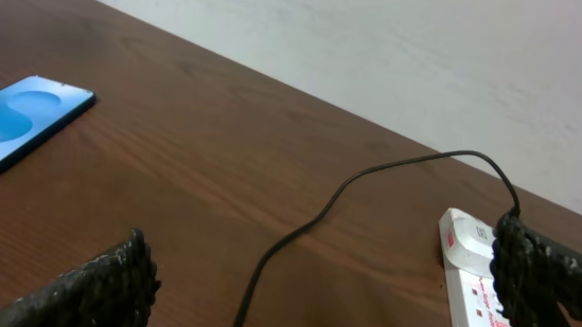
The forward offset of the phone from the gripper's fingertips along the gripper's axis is 0.249 m.
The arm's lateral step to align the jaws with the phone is 0.286 m to the left.
